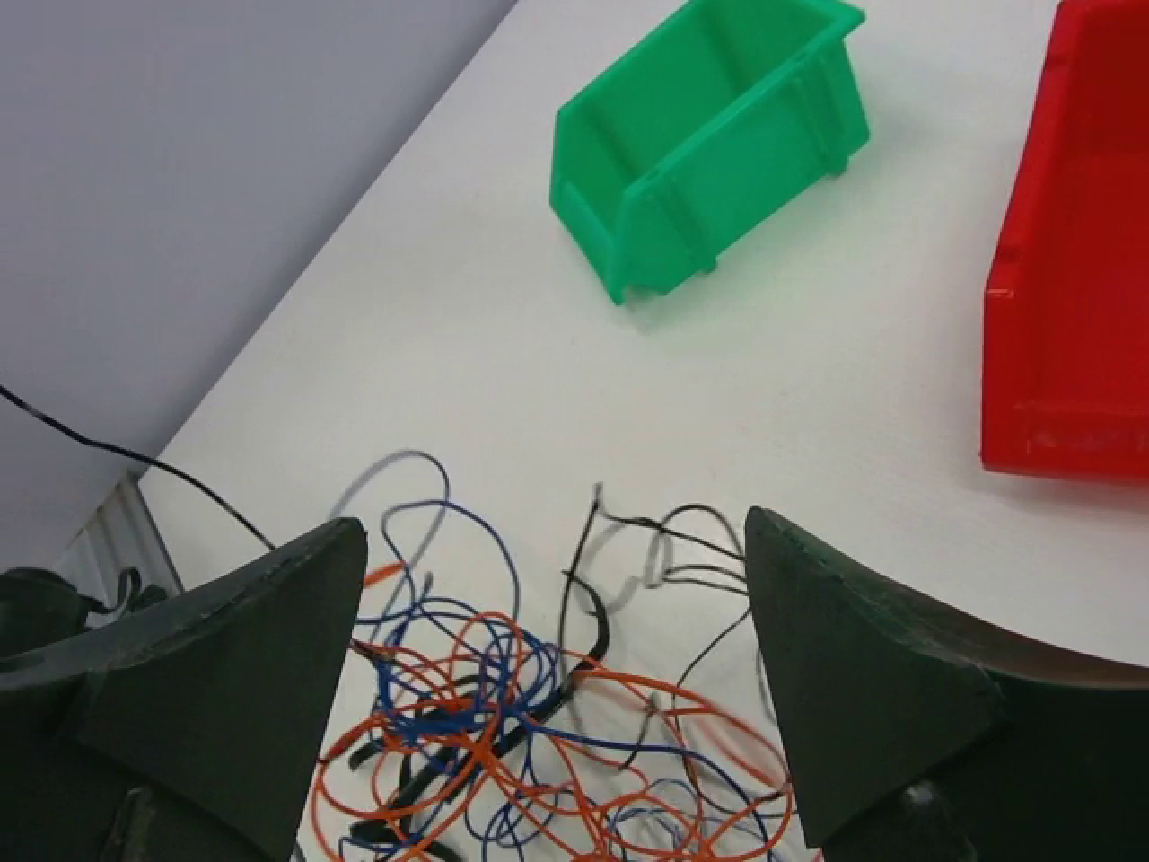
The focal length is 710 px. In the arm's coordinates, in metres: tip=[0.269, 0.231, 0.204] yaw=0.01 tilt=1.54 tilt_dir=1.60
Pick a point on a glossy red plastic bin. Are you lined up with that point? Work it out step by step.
Glossy red plastic bin: at (1067, 291)
Where the gripper would land, going straight down: (804, 729)
Gap right in the image ≈ 0.148 m
Gap up in the image ≈ 0.151 m
Image right, in the arm's axes = (cos(yaw), sin(yaw)) = (cos(0.01), sin(0.01)) = (1.000, 0.010)
Image up, in the arm's axes = (-sin(yaw), cos(yaw)) = (-0.010, 1.000)
Move = gap right × image right + gap up × image up = 0.148 × (1.000, 0.010) + 0.151 × (-0.010, 1.000) = (0.146, 0.152) m
Target = tip + move = (0.269, 0.231) + (0.146, 0.152) = (0.415, 0.383) m
Distance to move = √(0.146² + 0.152²) = 0.211 m
Lined up (within 0.02 m)? 0.211 ≥ 0.02, so no
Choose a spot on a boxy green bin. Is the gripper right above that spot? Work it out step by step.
Boxy green bin: at (731, 108)
Where the gripper would land, going straight down: (804, 729)
Gap right in the image ≈ 0.048 m (measured in the arm's xy plane; from this camera angle, the point appears left of the landing spot)
Gap up in the image ≈ 0.265 m
Image right, in the arm's axes = (cos(yaw), sin(yaw)) = (cos(0.01), sin(0.01)) = (1.000, 0.010)
Image up, in the arm's axes = (-sin(yaw), cos(yaw)) = (-0.010, 1.000)
Move = gap right × image right + gap up × image up = 0.048 × (1.000, 0.010) + 0.265 × (-0.010, 1.000) = (0.045, 0.265) m
Target = tip + move = (0.269, 0.231) + (0.045, 0.265) = (0.314, 0.496) m
Distance to move = √(0.045² + 0.265²) = 0.269 m
Lined up (within 0.02 m)? 0.269 ≥ 0.02, so no
